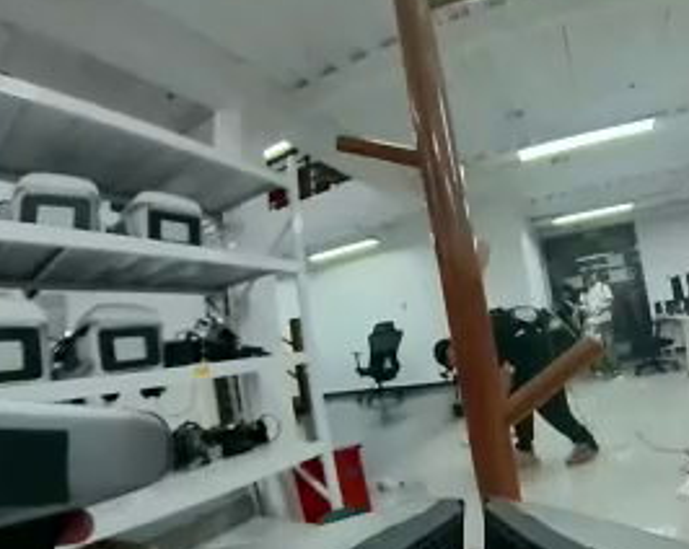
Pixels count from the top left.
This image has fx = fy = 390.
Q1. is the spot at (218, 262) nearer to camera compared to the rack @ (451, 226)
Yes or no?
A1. no

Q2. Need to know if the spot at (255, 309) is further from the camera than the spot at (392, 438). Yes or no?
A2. no

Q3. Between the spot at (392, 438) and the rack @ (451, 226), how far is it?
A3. Roughly 3.84 meters in a straight line.

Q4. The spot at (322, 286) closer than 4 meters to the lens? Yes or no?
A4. no

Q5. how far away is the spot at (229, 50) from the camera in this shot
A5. Around 2.29 meters.

